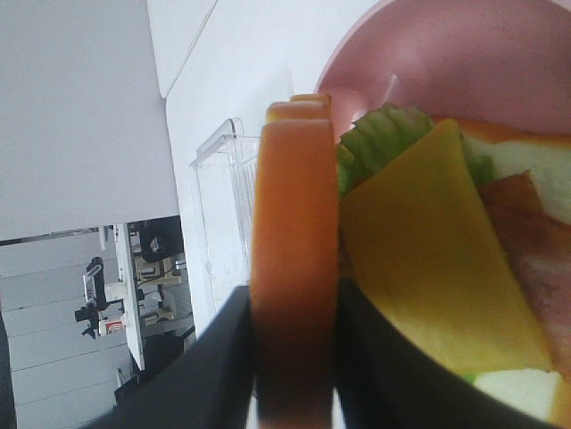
What is the Euclidean distance between pixel (x=48, y=278) and pixel (x=387, y=280)?
1: 193 cm 2: 310 cm 3: 496 cm
3
Is pixel (x=192, y=212) nearer than 40 cm to the camera or not?
1: No 2: Yes
1
Estimate the camera's range to pixel (x=198, y=243).
1: 30 cm 2: 64 cm 3: 14 cm 4: 138 cm
2
Estimate depth: pixel (x=387, y=280).
1: 28 cm 2: 18 cm 3: 12 cm
2
Which of pixel (x=48, y=278) or pixel (x=336, y=344) is the shorter distance from the camera?
1: pixel (x=48, y=278) 2: pixel (x=336, y=344)
2
Does the camera see pixel (x=55, y=207) from a shorter distance than pixel (x=403, y=353)?
1: No 2: Yes
1
Checking: how far is pixel (x=55, y=207) from pixel (x=403, y=353)?
1: 68 cm 2: 47 cm 3: 33 cm 4: 23 cm
1
